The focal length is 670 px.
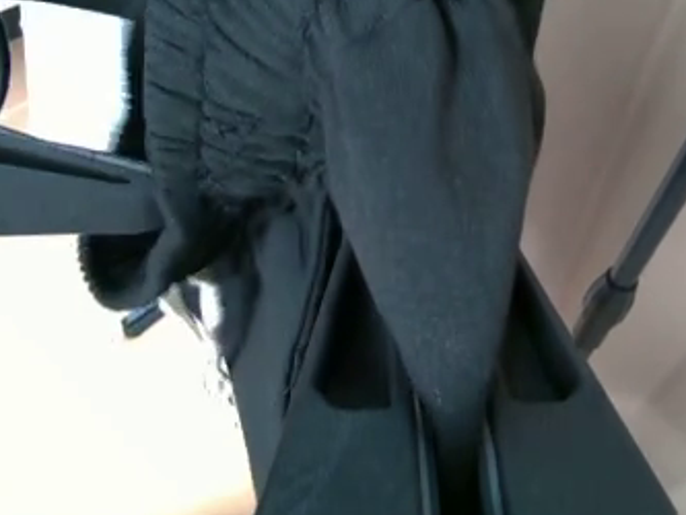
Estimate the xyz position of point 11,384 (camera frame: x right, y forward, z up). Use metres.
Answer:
(-0.659, 1.361, -0.251)

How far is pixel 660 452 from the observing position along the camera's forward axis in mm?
1046

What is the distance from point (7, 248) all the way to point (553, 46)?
1.34 metres

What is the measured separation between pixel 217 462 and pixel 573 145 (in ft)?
2.91

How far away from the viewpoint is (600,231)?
848 mm

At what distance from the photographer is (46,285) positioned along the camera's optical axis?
4.947 feet

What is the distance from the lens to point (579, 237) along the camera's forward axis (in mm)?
910

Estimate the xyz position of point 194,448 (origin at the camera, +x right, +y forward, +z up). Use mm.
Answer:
(-281, 1300, -362)

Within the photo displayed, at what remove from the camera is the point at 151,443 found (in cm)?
130.3

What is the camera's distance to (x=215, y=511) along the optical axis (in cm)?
123.5

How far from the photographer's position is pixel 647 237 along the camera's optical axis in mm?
411

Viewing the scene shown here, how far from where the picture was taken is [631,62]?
2.172ft

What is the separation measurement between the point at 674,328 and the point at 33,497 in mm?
1111

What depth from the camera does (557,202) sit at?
86.0 centimetres

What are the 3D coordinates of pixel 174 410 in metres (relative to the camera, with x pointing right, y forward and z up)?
(-0.331, 1.345, -0.301)

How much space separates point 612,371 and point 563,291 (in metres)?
0.14
